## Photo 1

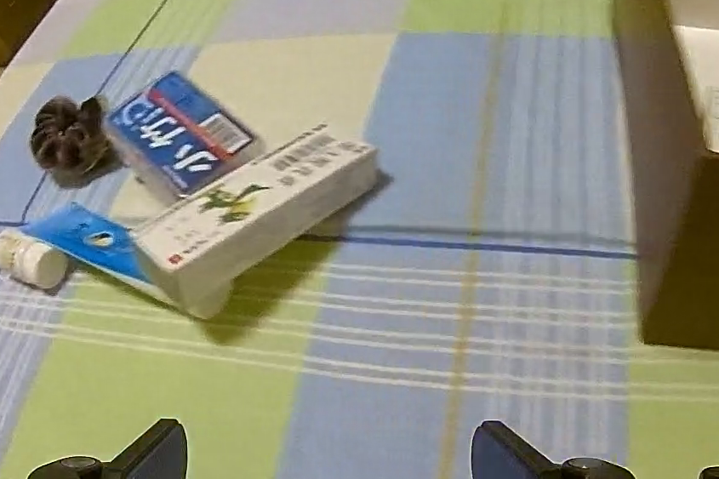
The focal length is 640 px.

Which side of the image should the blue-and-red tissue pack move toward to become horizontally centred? right
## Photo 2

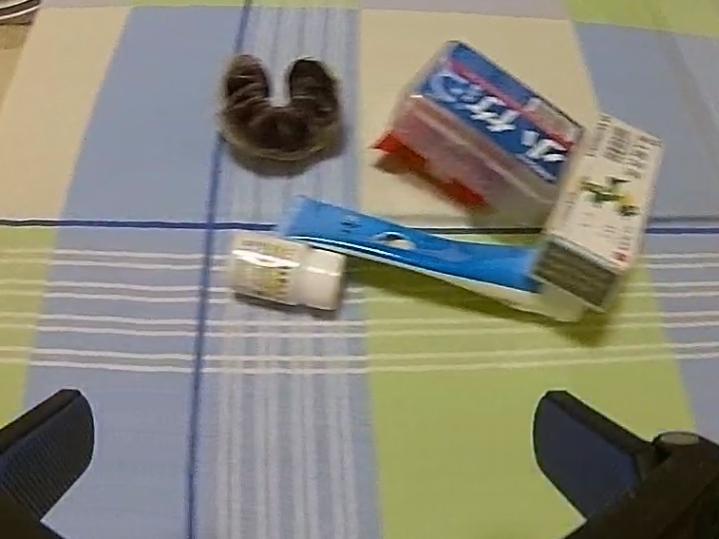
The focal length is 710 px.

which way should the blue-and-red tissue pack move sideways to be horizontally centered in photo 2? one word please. left
